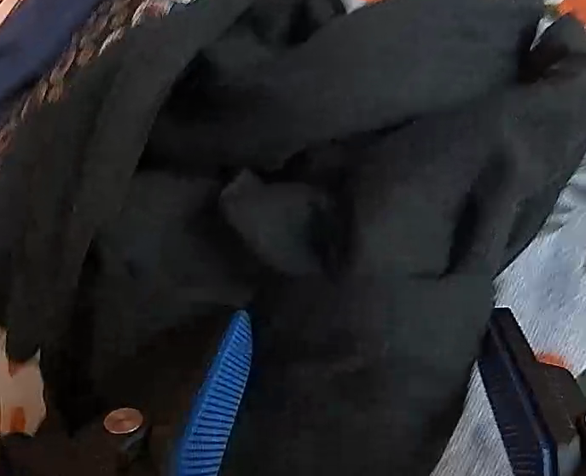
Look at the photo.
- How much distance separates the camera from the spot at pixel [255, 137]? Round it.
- That's 13 centimeters.
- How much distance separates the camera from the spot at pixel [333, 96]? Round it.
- That's 12 centimeters.
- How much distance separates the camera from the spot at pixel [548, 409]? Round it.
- That's 8 centimeters.
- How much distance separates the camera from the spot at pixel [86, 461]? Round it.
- That's 7 centimeters.
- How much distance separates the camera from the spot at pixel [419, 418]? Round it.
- That's 10 centimeters.
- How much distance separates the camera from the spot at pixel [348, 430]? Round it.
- That's 10 centimeters.
